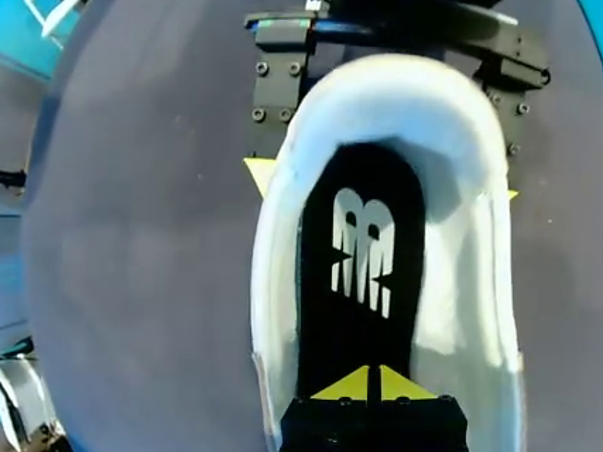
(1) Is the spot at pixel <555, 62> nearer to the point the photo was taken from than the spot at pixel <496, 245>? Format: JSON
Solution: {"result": false}
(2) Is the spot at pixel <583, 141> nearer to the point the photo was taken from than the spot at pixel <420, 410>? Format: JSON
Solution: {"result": false}
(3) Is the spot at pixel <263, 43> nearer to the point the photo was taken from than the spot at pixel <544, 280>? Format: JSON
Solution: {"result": true}
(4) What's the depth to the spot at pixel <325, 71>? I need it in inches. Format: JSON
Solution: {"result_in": 7.2}
